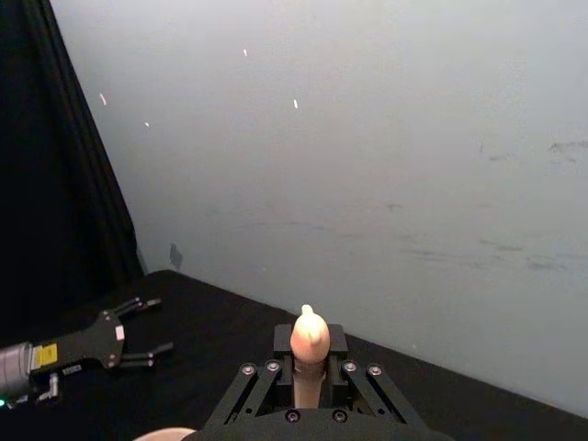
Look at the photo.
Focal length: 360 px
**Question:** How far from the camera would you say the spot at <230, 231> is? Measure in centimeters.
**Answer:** Somewhere near 70.5 cm.

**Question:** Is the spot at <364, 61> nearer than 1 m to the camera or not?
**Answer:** Yes.

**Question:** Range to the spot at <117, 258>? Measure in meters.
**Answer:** It's roughly 1.006 m from the lens.

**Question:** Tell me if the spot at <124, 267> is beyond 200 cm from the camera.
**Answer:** No.

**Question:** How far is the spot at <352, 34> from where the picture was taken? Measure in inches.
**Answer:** 15.9 in, roughly.

